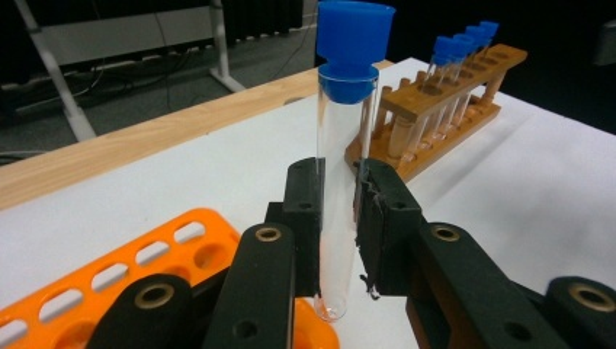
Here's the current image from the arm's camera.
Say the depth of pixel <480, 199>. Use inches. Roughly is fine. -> Roughly 12 in
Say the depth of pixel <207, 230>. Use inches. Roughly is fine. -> Roughly 7 in
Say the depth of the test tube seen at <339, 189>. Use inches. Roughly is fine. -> Roughly 3 in
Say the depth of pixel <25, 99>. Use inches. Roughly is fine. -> Roughly 61 in
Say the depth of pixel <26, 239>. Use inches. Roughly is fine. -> Roughly 9 in
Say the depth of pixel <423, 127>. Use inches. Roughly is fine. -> Roughly 11 in
